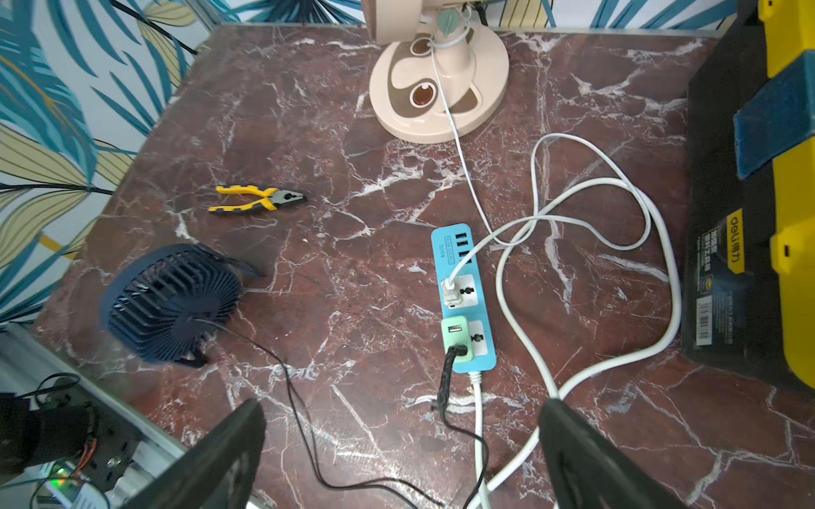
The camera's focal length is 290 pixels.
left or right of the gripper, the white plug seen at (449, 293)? right
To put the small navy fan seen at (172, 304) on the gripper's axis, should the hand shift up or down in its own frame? down
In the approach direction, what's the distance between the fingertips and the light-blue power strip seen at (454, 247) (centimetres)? 25.1 centimetres
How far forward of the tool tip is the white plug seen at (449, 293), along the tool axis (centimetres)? 20.5 centimetres
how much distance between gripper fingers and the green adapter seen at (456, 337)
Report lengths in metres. 0.187 metres
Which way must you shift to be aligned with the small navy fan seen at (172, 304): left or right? left
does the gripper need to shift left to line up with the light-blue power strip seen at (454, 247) no
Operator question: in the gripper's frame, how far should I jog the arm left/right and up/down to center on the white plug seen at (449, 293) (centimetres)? right 5.3 centimetres, down 9.6 centimetres
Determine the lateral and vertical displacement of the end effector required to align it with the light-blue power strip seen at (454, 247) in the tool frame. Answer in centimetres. right 6.3 centimetres, down 6.4 centimetres
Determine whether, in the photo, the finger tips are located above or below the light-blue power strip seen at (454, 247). below
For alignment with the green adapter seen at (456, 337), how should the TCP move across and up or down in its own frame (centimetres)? right 5.2 centimetres, down 10.3 centimetres
